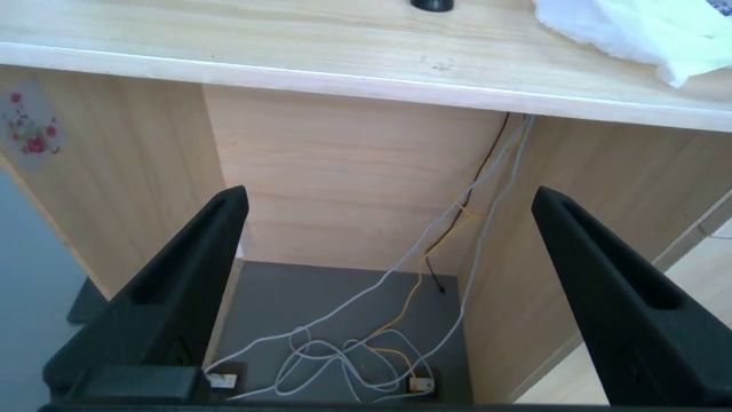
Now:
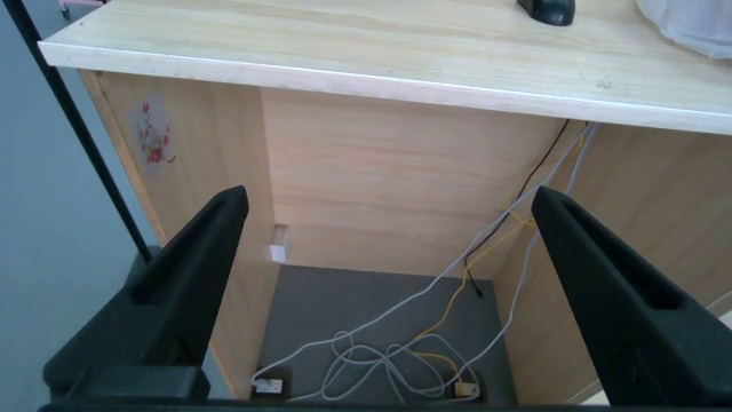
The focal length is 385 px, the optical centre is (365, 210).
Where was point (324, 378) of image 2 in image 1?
[278, 373]
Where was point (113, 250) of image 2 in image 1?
hidden
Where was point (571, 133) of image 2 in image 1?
[511, 126]
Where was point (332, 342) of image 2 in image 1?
[288, 337]
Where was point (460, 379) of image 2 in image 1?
[413, 374]
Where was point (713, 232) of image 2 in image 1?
[623, 222]
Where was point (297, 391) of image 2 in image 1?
[251, 387]
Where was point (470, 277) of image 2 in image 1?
[431, 273]
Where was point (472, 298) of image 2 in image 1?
[434, 293]
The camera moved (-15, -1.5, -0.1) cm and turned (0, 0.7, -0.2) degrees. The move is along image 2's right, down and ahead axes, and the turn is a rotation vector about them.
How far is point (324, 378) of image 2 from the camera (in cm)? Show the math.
In image 1: (278, 373)
Lens distortion: small
Corrected for the turn = (278, 373) rotated by (0, -0.7, 0.2) degrees = (272, 373)
Disparity in x = 272 - 324 = -52 px
Pixels from centre = 272 - 365 = -93 px
Depth = (focal length * move right - pixels from centre * move ahead) / disparity = (385 * (-15) - (-93) * (-0.1)) / (-52) = (-5775 - 9.3) / (-52) = -5784.3 / (-52) = 111.2 cm
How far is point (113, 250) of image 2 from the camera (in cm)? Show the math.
In image 1: hidden, so can't triangulate
Estimated depth: about 125.7 cm
